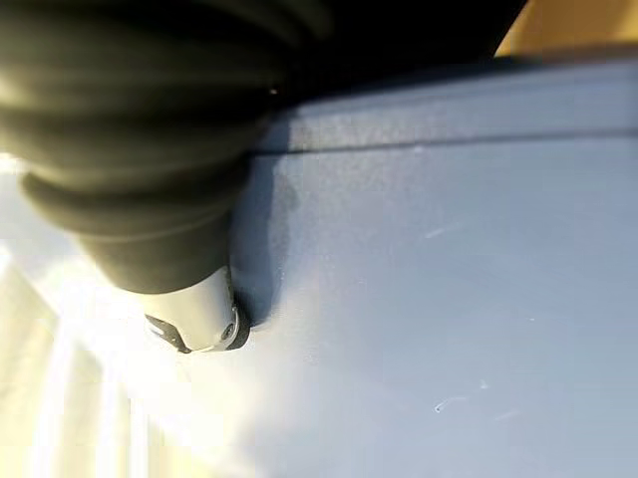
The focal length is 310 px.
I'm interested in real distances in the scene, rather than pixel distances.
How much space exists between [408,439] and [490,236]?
0.11 meters

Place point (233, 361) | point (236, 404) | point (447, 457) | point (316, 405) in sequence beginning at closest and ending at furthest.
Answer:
point (447, 457), point (316, 405), point (233, 361), point (236, 404)

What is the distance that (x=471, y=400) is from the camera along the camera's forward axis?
0.10m

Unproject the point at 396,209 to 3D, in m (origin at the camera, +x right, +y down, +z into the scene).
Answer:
(0.021, -0.011, 0.073)

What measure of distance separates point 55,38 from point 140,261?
0.06m

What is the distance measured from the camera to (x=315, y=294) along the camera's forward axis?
0.11 meters

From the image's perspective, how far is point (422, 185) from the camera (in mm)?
67

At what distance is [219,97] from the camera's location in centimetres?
6.3

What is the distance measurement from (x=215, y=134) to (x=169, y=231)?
31mm

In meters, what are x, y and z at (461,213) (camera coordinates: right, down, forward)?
(0.033, -0.009, 0.065)

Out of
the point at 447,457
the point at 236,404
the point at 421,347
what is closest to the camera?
the point at 421,347

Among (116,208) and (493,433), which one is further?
(493,433)

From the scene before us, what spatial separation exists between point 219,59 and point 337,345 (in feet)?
0.31

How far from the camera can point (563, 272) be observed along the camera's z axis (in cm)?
6.1

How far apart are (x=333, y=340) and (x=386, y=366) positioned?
0.02 m

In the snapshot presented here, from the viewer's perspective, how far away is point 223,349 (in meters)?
0.14

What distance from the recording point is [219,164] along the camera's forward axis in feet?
0.25

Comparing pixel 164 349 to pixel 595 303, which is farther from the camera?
pixel 164 349

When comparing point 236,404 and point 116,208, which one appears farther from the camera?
point 236,404

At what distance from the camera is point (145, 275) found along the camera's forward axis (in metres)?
0.10

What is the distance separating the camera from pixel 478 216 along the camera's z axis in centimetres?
6.4

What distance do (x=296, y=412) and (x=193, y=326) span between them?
0.288ft

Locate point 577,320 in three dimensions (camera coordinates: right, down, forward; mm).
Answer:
(56, 13, 64)
